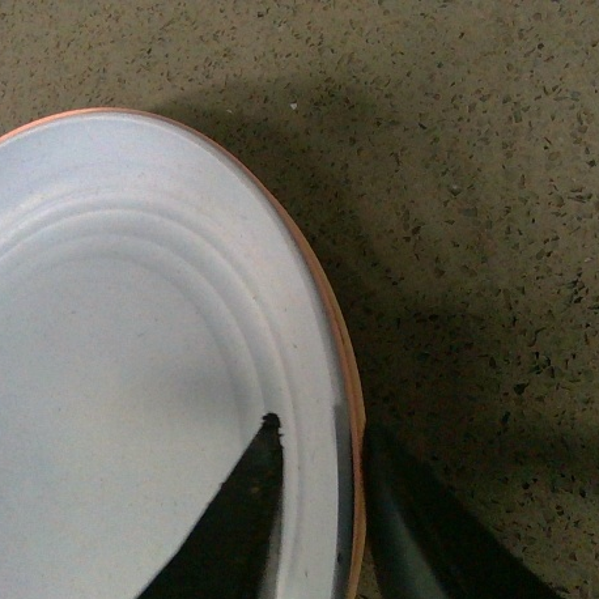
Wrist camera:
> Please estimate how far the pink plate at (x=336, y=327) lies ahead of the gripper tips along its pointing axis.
About 20 millimeters.
